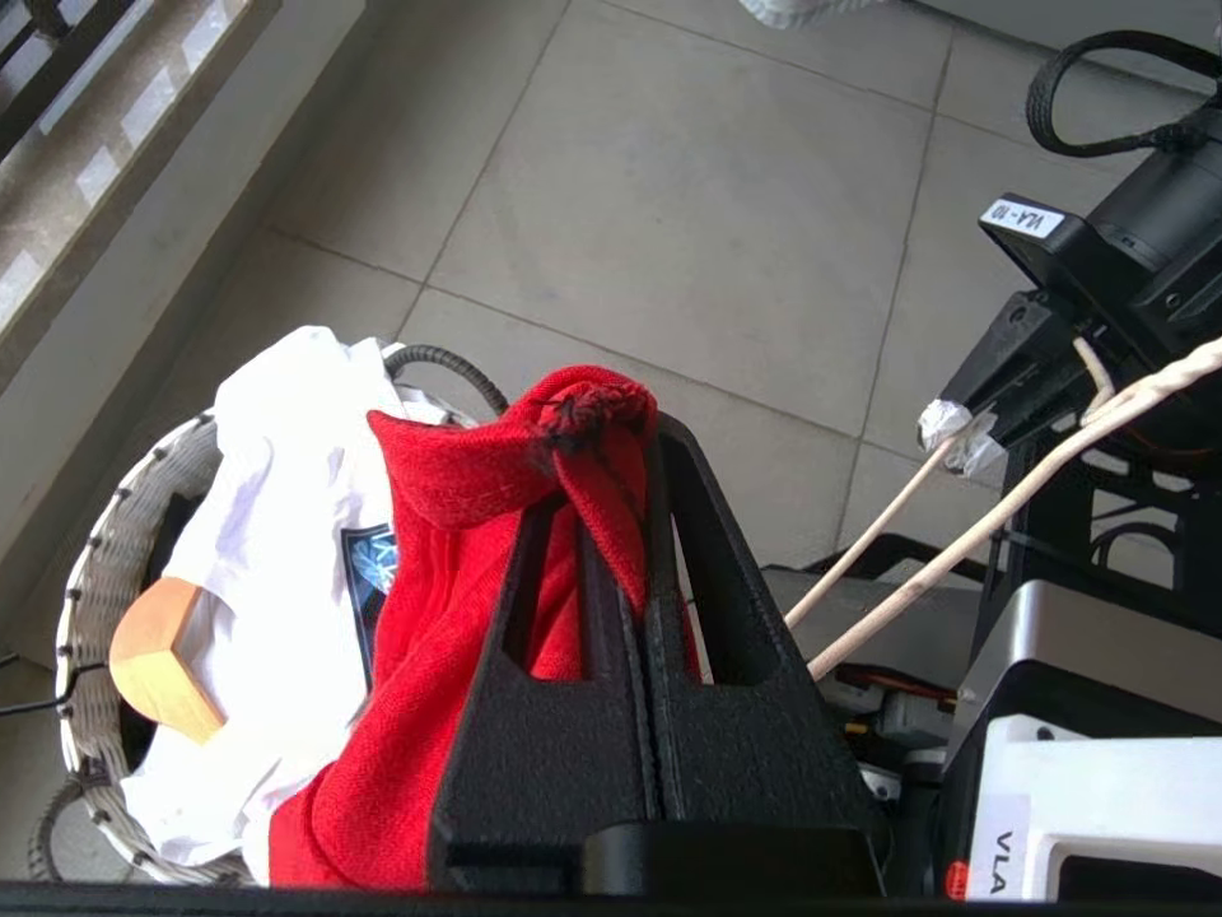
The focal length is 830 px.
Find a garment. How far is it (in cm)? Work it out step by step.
Position in the image: (283, 549)
Edges: (197, 864), (349, 347)
Apparent span = sqrt((349 - 197)**2 + (864 - 347)**2) = 539 px
Actual span ~ 38.2 cm
Depth = focal length * actual span / apparent span = 830 * 38.2 / 539 = 58.8 cm
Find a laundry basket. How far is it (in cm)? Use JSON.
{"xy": [176, 469], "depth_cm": 64.3}
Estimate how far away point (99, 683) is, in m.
0.583
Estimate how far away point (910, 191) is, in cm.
122.2
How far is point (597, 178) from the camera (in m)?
1.189
